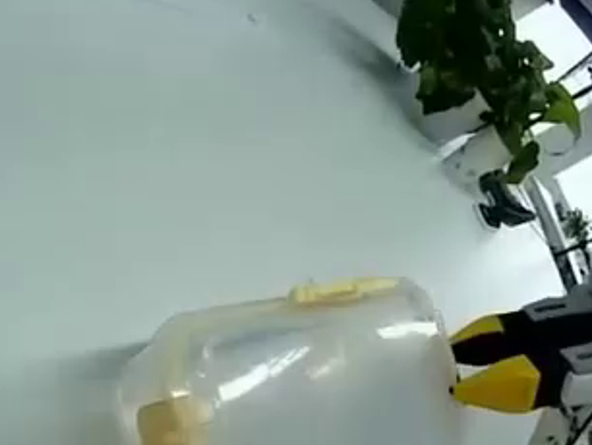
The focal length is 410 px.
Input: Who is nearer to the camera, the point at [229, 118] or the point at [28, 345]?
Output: The point at [28, 345]
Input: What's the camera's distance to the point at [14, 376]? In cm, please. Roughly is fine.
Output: ~12 cm
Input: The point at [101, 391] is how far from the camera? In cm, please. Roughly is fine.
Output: ~15 cm
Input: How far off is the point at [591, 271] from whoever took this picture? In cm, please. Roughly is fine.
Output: ~24 cm
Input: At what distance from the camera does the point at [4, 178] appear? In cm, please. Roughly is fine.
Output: ~16 cm
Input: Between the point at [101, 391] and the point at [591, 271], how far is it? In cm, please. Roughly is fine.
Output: ~31 cm
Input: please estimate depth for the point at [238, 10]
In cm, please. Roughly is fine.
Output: ~42 cm
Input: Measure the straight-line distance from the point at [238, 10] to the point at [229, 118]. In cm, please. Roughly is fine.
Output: ~20 cm
